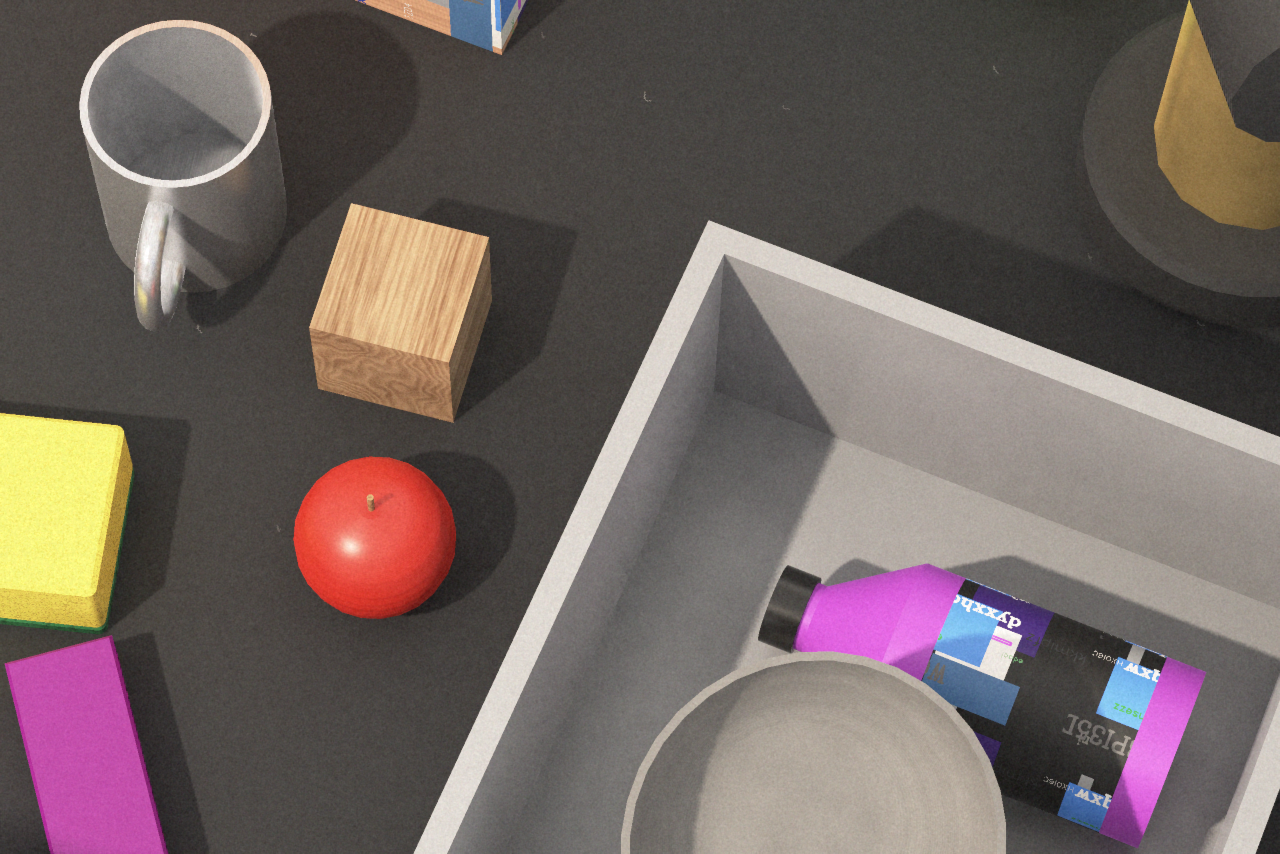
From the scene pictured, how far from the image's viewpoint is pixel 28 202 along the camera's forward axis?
154.0 cm

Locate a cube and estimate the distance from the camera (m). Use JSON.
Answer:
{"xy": [401, 312], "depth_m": 1.462}

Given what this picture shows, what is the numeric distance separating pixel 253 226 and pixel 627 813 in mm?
326

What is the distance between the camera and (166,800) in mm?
1439

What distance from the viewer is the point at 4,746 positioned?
4.747 feet

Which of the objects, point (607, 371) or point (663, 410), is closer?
point (663, 410)

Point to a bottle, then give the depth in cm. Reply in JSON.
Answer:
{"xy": [1013, 683], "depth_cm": 138.7}

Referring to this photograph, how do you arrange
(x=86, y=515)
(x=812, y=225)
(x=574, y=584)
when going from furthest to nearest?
(x=812, y=225), (x=86, y=515), (x=574, y=584)

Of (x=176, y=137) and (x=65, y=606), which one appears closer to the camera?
(x=65, y=606)

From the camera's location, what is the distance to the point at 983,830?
1317 millimetres

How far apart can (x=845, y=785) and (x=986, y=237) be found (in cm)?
29.3

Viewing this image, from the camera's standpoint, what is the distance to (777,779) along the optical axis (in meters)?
1.33

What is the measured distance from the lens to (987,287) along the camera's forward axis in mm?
1531

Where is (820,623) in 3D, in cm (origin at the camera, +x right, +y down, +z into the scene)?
(6.6, 7.1, 141.6)

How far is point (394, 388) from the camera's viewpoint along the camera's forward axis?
1489mm

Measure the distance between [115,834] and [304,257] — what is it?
25.4 cm

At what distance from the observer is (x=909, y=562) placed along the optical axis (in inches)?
58.23

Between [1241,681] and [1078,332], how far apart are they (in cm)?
15.6

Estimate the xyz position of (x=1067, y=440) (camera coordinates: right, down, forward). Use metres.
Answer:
(0.156, 0.005, 1.421)
